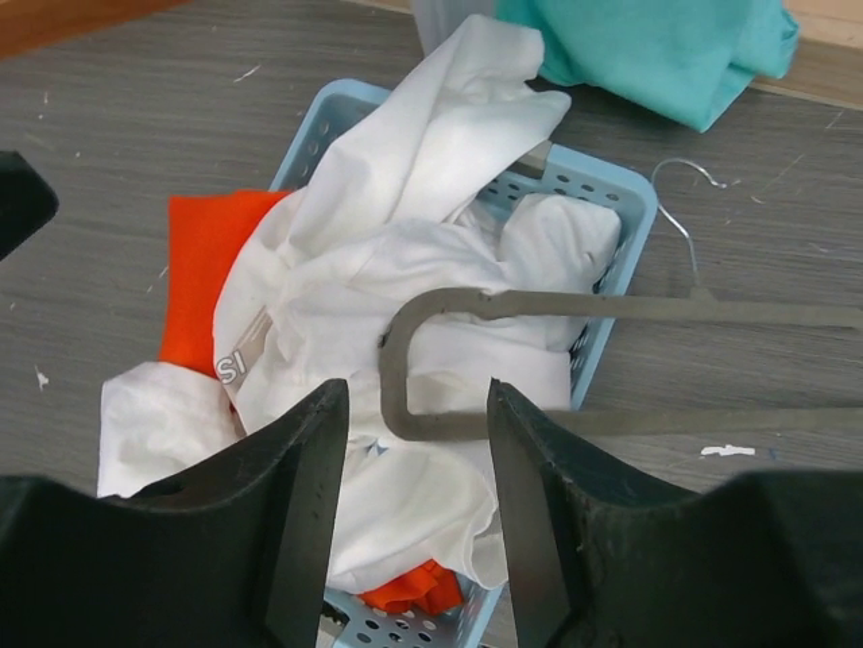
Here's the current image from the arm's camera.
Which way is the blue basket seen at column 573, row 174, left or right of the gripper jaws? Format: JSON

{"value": "right"}

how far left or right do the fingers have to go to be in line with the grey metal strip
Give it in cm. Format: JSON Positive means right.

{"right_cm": 1.6}

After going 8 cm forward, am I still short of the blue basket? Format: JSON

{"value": true}

